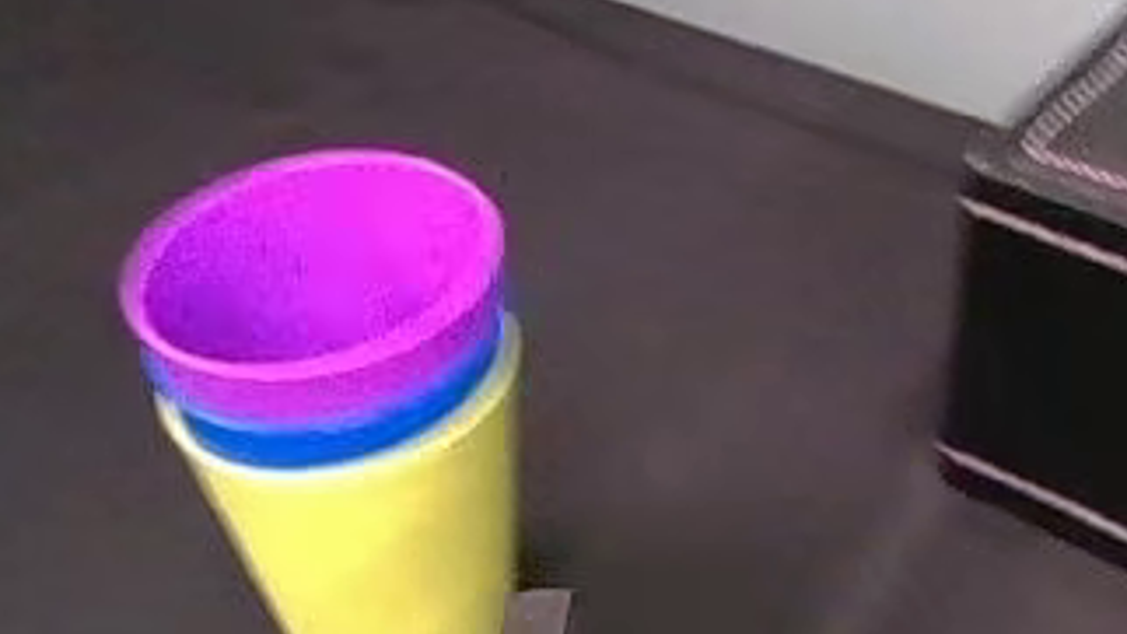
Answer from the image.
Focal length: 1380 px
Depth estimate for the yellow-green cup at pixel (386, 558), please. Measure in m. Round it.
0.25 metres
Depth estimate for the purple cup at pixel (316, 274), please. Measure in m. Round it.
0.27 metres
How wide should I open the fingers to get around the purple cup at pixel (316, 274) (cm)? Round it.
6 centimetres
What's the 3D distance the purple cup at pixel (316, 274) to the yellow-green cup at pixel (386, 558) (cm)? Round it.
6 centimetres
